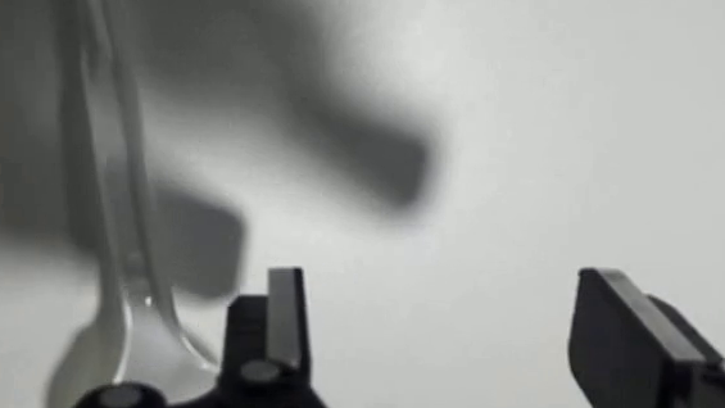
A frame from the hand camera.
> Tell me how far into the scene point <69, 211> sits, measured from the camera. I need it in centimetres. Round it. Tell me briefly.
About 15 cm.
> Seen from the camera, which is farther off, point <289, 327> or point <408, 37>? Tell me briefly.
point <408, 37>
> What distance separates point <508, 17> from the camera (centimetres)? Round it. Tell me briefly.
18 cm from the camera.
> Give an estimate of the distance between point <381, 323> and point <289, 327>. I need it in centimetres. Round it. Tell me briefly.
Looks like 7 cm.
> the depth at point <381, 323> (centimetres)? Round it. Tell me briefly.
The camera is 20 cm from point <381, 323>.
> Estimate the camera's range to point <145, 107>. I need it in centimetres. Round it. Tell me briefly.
It's roughly 15 cm from the lens.
